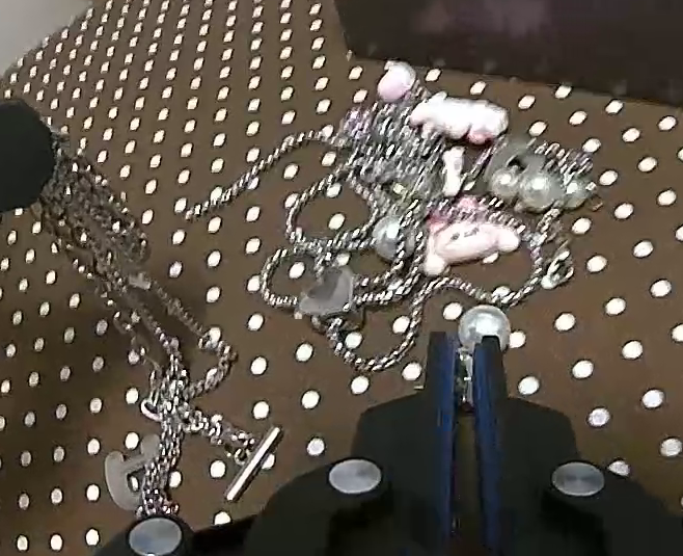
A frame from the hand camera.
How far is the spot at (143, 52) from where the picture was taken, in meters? 0.249 m.
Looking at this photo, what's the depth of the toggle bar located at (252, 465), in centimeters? 13.8 cm.
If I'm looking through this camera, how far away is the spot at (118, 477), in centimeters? 14.5 cm.
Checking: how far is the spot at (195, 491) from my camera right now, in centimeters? 13.9 cm.
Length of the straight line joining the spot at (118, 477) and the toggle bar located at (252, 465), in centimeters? 3.6 cm.
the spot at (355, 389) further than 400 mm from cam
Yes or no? No.
